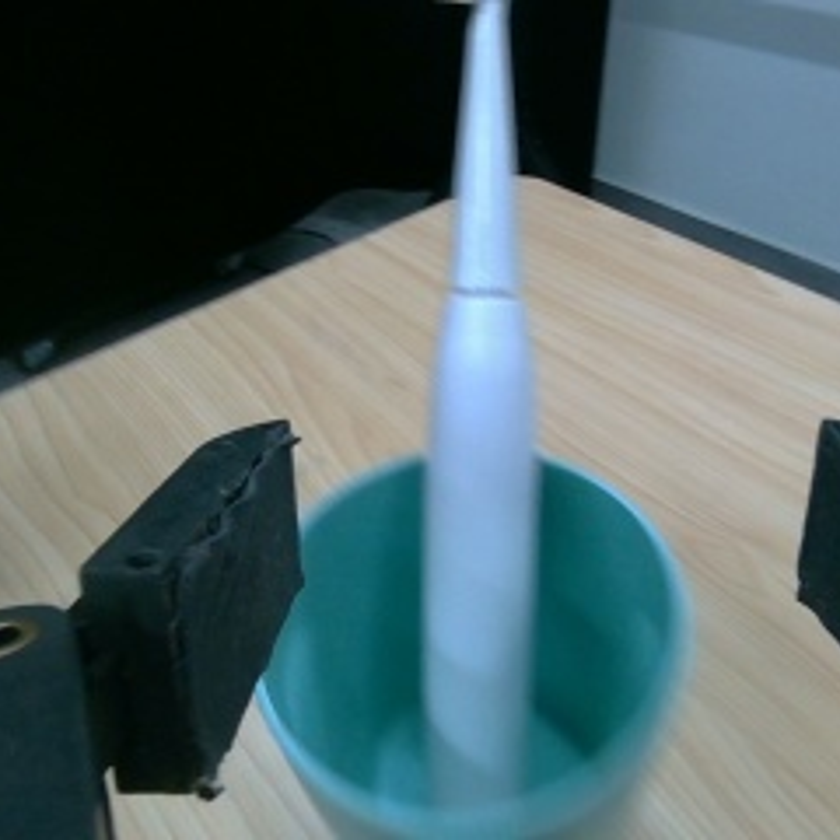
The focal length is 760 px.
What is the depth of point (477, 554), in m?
0.161
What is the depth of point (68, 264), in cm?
134.0
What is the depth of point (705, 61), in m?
1.384
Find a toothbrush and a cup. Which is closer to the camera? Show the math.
Toothbrush: at (484, 460), depth: about 15.7 cm
Cup: at (614, 628), depth: about 18.7 cm
Depths: 15.7 < 18.7
Closer: toothbrush
